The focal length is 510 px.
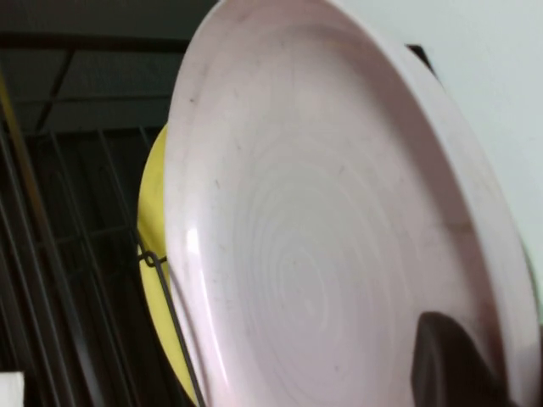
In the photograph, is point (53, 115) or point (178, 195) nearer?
point (178, 195)

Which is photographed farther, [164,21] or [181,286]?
[164,21]

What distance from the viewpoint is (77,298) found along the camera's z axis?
0.304 meters

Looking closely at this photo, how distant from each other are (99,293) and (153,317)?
0.121ft

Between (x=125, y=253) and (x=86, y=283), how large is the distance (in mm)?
31

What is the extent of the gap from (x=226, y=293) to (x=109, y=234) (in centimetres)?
11.7

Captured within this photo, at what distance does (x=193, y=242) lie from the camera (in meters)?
0.250

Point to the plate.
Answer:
[322, 230]

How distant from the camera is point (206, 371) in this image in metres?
0.244

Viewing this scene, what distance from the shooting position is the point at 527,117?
37.4 centimetres

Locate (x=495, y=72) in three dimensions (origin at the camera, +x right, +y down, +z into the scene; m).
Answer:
(0.167, -0.106, 0.384)

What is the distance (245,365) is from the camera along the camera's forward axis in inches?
9.33

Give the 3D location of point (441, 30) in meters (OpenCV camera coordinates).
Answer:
(0.135, -0.144, 0.407)

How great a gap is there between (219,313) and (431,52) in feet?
0.955

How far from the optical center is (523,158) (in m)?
0.383

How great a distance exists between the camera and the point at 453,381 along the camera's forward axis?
0.287ft

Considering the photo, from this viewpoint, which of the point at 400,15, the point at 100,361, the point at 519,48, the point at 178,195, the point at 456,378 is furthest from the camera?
the point at 400,15

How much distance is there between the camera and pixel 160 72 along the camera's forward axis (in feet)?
1.299
